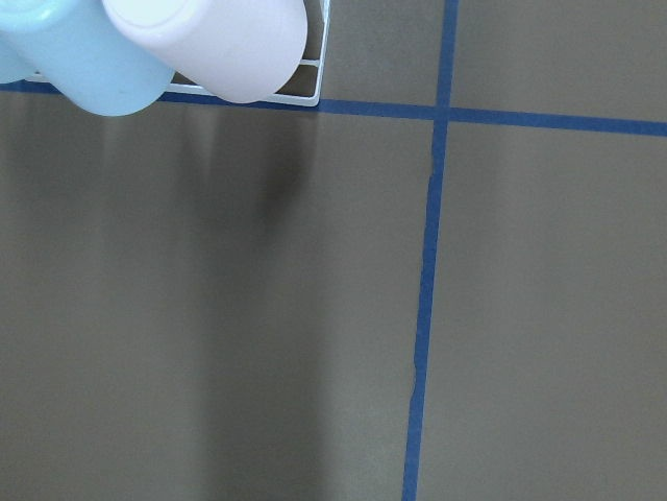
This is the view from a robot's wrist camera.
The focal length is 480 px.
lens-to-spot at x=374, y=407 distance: 0.343m
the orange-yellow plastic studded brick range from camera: Orange-yellow plastic studded brick not found
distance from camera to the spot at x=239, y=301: 0.350m
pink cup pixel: x=207, y=43
